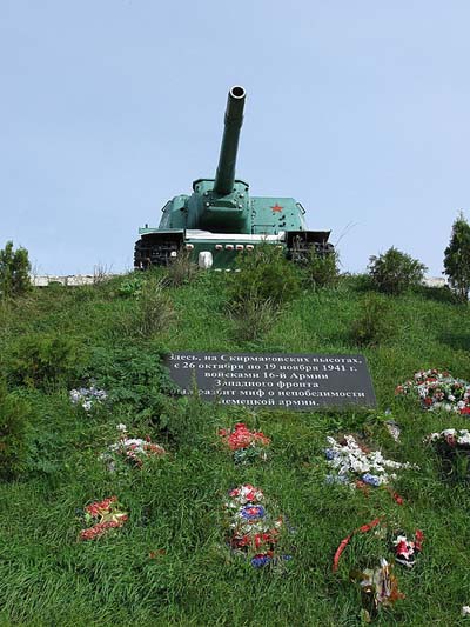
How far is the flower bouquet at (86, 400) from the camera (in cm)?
711.3
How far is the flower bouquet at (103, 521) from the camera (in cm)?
533.6
